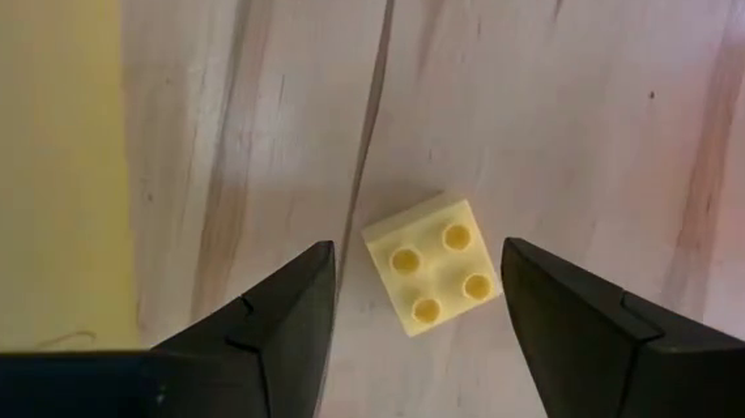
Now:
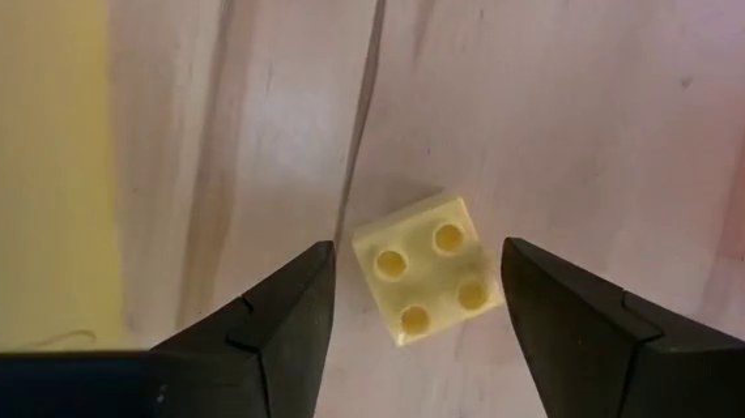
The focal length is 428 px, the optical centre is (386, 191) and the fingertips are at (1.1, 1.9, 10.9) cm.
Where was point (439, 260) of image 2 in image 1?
[449, 257]
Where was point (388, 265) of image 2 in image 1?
[402, 262]
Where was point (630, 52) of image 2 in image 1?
[606, 67]
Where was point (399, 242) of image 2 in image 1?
[412, 240]
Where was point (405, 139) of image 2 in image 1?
[410, 144]
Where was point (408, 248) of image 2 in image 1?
[421, 246]
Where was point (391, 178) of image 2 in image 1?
[396, 181]
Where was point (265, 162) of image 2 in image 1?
[278, 166]
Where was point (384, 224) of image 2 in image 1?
[397, 224]
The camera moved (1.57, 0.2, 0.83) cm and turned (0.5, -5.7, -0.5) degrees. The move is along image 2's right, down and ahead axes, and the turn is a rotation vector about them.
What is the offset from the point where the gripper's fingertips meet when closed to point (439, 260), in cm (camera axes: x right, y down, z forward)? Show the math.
In image 1: (449, 257)
Lens distortion: small
Corrected for the turn = (449, 257) rotated by (-0.5, 5.7, 0.5) degrees = (493, 263)
Shift in x = 493 - 439 = 54 px
Pixels from centre = 493 - 386 = 107 px
Depth = (focal length · move right - pixels from centre · move ahead) / shift = (428 · 1.57 - 107 · 0.83) / 54 = (671.96 - 88.81) / 54 = 583.15 / 54 = 10.8 cm
Right of the camera = (x - centre x) · depth / focal length = (439 - 386) · 10.8 / 428 = 1.3 cm
Down from the camera = (y - centre y) · depth / focal length = (260 - 191) · 10.8 / 428 = 1.7 cm
Offset = (right, down, depth) - fingertips = (1.3, 1.7, 10.8) - (1.1, 1.9, 10.9) = (0.2, -0.2, -0.1) cm
Is that point where the fingertips would close? yes
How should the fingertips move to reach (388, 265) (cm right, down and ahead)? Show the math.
In image 1: (402, 262)
Lens distortion: small
Corrected for the turn = (402, 262) rotated by (-0.5, 5.7, 0.5) degrees = (444, 267)
Shift in x = 444 - 388 = 56 px
Pixels from centre = 444 - 386 = 58 px
Depth = (focal length · move right - pixels from centre · move ahead) / shift = (428 · 1.57 - 58 · 0.83) / 56 = (671.96 - 48.14) / 56 = 623.82 / 56 = 11.1 cm
Right of the camera = (x - centre x) · depth / focal length = (388 - 386) · 11.1 / 428 = 0.1 cm
Down from the camera = (y - centre y) · depth / focal length = (265 - 191) · 11.1 / 428 = 1.9 cm
Offset = (right, down, depth) - fingertips = (0.1, 1.9, 11.1) - (1.1, 1.9, 10.9) = (-1.0, 0.0, 0.2) cm
Is that point where the fingertips would close? yes
